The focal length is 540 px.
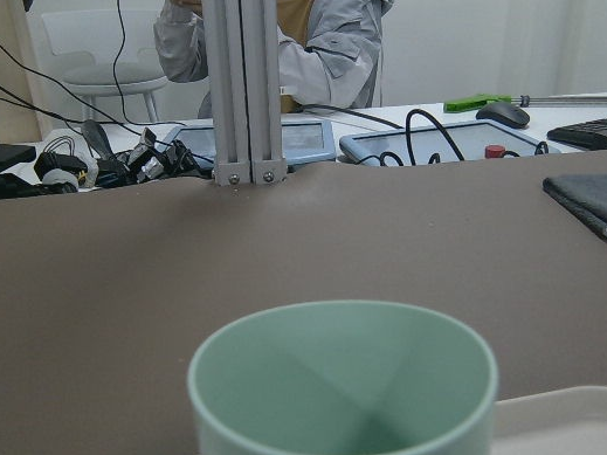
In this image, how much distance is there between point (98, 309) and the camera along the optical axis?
0.339m

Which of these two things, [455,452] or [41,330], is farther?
[41,330]

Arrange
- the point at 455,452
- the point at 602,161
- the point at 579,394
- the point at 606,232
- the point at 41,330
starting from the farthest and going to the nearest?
the point at 602,161
the point at 606,232
the point at 41,330
the point at 579,394
the point at 455,452

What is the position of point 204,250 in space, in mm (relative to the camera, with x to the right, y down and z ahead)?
(-74, 18, 407)

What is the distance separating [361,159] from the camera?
75.4 centimetres

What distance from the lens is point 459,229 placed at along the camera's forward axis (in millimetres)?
430

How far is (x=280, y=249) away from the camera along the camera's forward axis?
40.6 cm

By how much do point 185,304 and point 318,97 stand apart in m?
0.913

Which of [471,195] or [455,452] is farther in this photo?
[471,195]

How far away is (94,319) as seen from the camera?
0.329 metres

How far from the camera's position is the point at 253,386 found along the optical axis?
0.162 m

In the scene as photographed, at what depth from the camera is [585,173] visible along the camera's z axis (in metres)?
0.538

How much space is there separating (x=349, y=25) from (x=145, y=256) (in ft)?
3.154

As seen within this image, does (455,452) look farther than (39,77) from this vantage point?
No

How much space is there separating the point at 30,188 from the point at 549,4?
2147mm

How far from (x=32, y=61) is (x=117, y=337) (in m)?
0.940

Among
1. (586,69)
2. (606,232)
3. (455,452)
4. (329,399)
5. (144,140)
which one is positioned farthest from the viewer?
(586,69)

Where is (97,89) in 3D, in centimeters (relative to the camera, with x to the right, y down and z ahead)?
(-71.3, -47.8, 190.5)

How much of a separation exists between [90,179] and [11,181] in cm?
13.4

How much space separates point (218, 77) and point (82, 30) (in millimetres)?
1879

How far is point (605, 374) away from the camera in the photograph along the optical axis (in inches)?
10.78

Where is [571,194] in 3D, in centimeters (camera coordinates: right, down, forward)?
(22.8, -2.8, 46.4)

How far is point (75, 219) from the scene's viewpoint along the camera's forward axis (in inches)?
18.34
